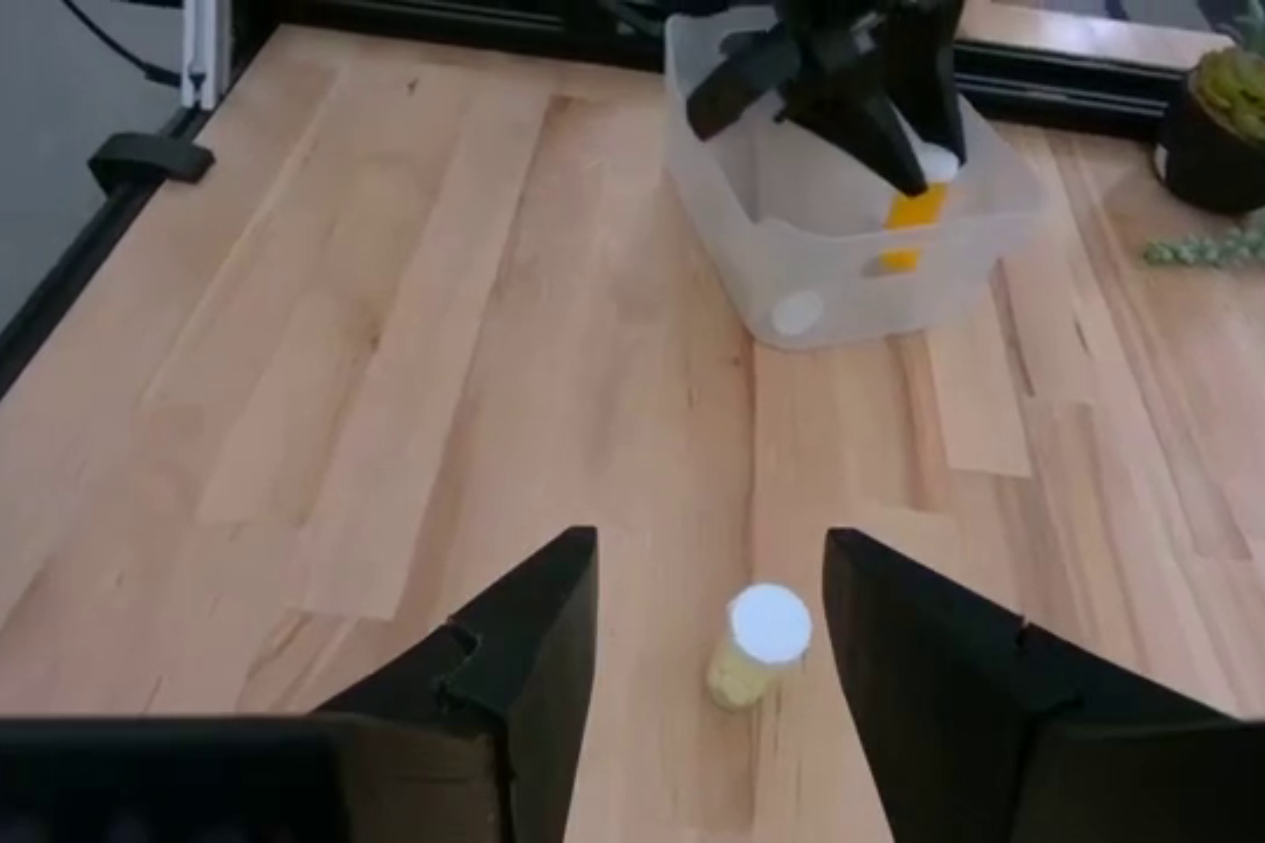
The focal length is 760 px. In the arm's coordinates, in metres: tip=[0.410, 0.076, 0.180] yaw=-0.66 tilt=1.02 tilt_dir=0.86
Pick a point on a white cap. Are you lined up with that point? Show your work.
White cap: pixel (771, 617)
Where the gripper would land, going straight down: (631, 820)
Gap right in the image ≈ 0.040 m
Gap up in the image ≈ 0.048 m
Image right, in the arm's axes = (cos(yaw), sin(yaw)) = (cos(-0.66), sin(-0.66)) = (0.790, -0.613)
Image up, in the arm's axes = (-sin(yaw), cos(yaw)) = (0.613, 0.790)
Move = gap right × image right + gap up × image up = 0.040 × (0.790, -0.613) + 0.048 × (0.613, 0.790) = (0.061, 0.013) m
Target = tip + move = (0.410, 0.076) + (0.061, 0.013) = (0.471, 0.089) m
Length of the move = √(0.061² + 0.013²) = 0.062 m
Lined up (within 0.02 m)? 0.062 ≥ 0.02, so no
